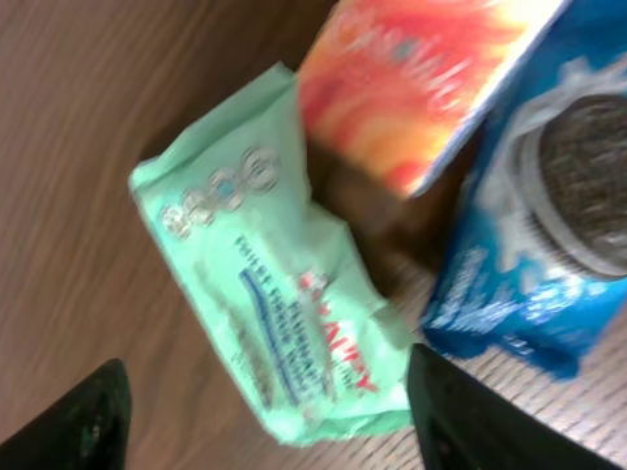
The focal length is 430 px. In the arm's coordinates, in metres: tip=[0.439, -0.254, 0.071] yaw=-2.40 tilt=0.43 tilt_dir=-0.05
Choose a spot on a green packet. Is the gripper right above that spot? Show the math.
Green packet: pixel (310, 338)
Where the gripper would land: (304, 317)
Offset right in the image: about 0.002 m
Offset up in the image: about -0.008 m
Image right, in the arm's axes = (cos(yaw), sin(yaw)) = (cos(-2.40), sin(-2.40)) = (-0.737, -0.675)
Image up, in the arm's axes = (-sin(yaw), cos(yaw)) = (0.675, -0.737)
Move = offset right * image right + offset up * image up = 0.002 * (-0.737, -0.675) + (-0.008) * (0.675, -0.737) = (-0.007, 0.005) m
New position = tip + move = (0.439, -0.254) + (-0.007, 0.005) = (0.432, -0.249) m
Length of the move = sqrt((-0.007)^2 + 0.005^2) = 0.009 m
Lined up (within 0.02 m)? 0.009 < 0.02, so yes
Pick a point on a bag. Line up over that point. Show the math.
Bag: pixel (566, 226)
Where the gripper would land: (304, 317)
Offset right in the image: about 0.071 m
Offset up in the image: about 0.035 m
Image right, in the arm's axes = (cos(yaw), sin(yaw)) = (cos(-2.40), sin(-2.40)) = (-0.737, -0.675)
Image up, in the arm's axes = (-sin(yaw), cos(yaw)) = (0.675, -0.737)
Move = offset right * image right + offset up * image up = 0.071 * (-0.737, -0.675) + 0.035 * (0.675, -0.737) = (-0.029, -0.074) m
New position = tip + move = (0.439, -0.254) + (-0.029, -0.074) = (0.410, -0.328) m
Length of the move = sqrt((-0.029)^2 + (-0.074)^2) = 0.079 m
Lined up already (within 0.02 m)? 0.079 >= 0.02, so no
